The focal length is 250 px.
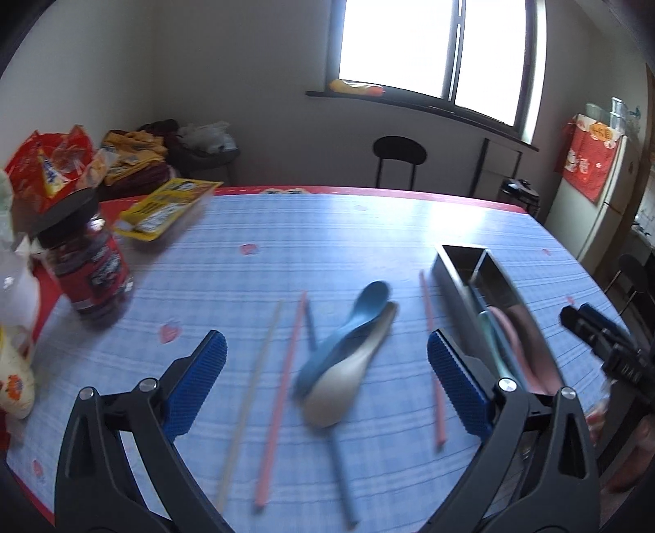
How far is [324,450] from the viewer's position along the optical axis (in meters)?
0.15

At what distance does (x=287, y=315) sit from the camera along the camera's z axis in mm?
255

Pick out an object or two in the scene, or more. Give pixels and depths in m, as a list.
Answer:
- cream spoon (352, 373): 0.193 m
- blue spoon (348, 332): 0.223 m

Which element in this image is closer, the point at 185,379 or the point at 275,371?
the point at 185,379

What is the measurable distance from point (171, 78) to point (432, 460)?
56.99 inches

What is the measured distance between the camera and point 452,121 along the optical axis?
108.1 cm

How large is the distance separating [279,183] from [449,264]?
1.07 metres

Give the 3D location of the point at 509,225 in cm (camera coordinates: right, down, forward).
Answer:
(43.6, -9.0, 48.5)

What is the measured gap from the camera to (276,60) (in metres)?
0.84

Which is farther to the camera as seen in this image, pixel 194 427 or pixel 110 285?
pixel 110 285

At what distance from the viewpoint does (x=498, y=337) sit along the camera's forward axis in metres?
0.23

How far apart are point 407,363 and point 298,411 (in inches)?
4.35

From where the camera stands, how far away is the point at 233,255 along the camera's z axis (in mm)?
324

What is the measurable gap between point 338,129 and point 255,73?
480mm

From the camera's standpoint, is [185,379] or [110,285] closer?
[185,379]

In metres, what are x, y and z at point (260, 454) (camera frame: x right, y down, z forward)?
(-0.050, 0.143, 0.144)

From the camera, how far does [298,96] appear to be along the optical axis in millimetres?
956

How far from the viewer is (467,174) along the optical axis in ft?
4.22
